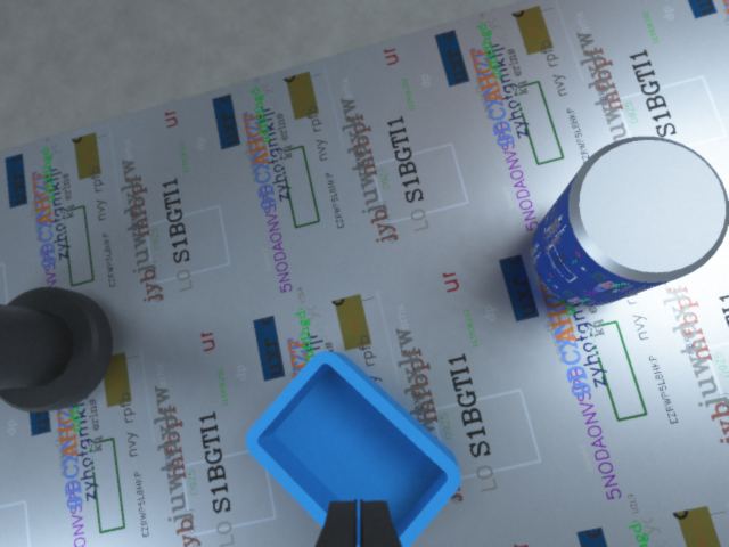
> If the end effector should aim straight at the can at (631, 222), what in-plane move is needed?
right: 131 mm, up: 65 mm
> Is point (52, 254) leftward or rightward of the gripper?
left
> For the tray at (352, 447), what's the left/right correction for the gripper?
left: 4 mm
> What would it take, sideways and vertically, for the arm to point at point (412, 303)?
right: 38 mm, up: 7 mm
> my fingertips and point (719, 480), less than 500 mm apart? (yes/no)
yes
